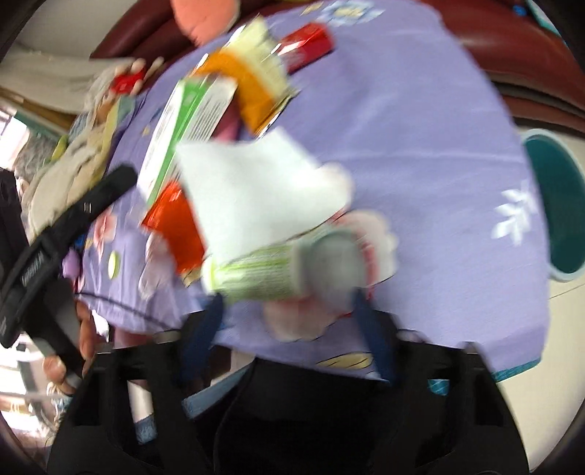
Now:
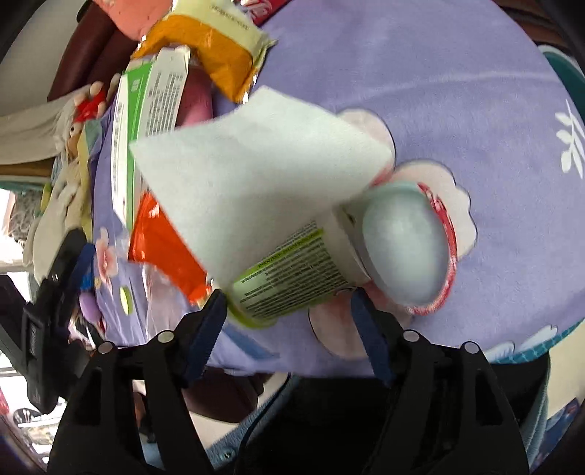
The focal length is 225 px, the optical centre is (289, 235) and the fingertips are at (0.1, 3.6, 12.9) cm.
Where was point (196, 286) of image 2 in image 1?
[186, 261]
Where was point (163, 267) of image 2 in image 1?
[168, 240]
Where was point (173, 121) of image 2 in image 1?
[208, 135]
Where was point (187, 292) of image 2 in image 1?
[178, 263]
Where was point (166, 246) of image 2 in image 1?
[174, 226]
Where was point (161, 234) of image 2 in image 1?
[173, 216]
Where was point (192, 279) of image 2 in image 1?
[186, 254]
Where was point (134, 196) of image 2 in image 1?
[163, 181]
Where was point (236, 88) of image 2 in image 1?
[257, 123]
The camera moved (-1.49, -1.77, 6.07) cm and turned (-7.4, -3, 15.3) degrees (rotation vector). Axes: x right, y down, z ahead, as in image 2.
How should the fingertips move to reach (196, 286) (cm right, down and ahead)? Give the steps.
Match in image 1: (186, 261)
Lens distortion: small
With the camera's turn undone = (186, 261) rotated by (7.4, 3, -15.3) degrees = (207, 256)
Disparity in y = 256 - 286 = -30 px
Pixels from centre = 256 - 235 = 21 px
Depth = (focal length * move down - pixels from centre * move ahead) / disparity = (225 * (-1.77) - 21 * 6.07) / (-30) = (-398.25 - 127.47) / (-30) = -525.72 / (-30) = 17.5 cm
Right of the camera ≈ -7.8 cm
Down from the camera ≈ 4.3 cm
From the fingertips = (right, down, depth) - fingertips = (-7.8, 4.3, 17.5) - (0.1, 3.6, 12.9) = (-7.9, 0.7, 4.6) cm
Would the fingertips close on that exact spot? no
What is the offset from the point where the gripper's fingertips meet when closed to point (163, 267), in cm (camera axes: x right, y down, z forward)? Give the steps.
Match in image 1: (168, 240)
Lens distortion: large, but it mostly cancels out here
With the camera's turn undone = (168, 240) rotated by (7.4, 3, -15.3) degrees = (185, 241)
Disparity in y = 241 - 267 = -26 px
Pixels from centre = 241 - 235 = 6 px
Depth = (focal length * move down - pixels from centre * move ahead) / disparity = (225 * (-1.77) - 6 * 6.07) / (-26) = (-398.25 - 36.42) / (-26) = -434.67 / (-26) = 16.7 cm
Right of the camera ≈ -10.5 cm
Down from the camera ≈ 2.7 cm
From the fingertips = (right, down, depth) - fingertips = (-10.5, 2.7, 16.7) - (0.1, 3.6, 12.9) = (-10.6, -0.9, 3.8) cm
Would the fingertips close on that exact spot? no
